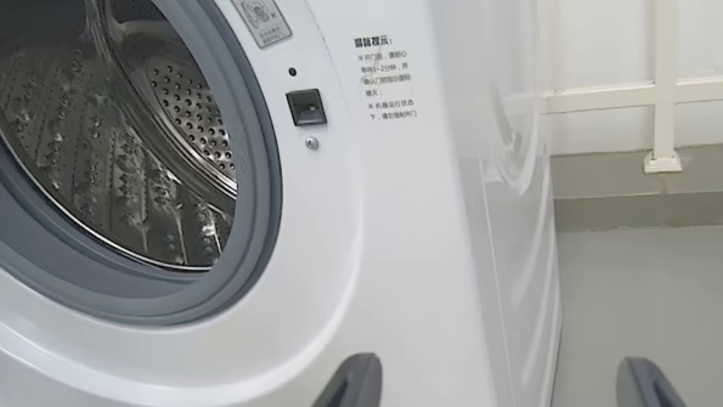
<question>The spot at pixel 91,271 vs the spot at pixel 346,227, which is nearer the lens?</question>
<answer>The spot at pixel 346,227</answer>
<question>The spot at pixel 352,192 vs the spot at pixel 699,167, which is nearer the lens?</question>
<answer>The spot at pixel 352,192</answer>
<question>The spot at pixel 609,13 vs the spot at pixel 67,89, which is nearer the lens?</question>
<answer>The spot at pixel 67,89</answer>
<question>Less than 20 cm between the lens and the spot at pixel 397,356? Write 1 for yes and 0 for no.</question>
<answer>0</answer>
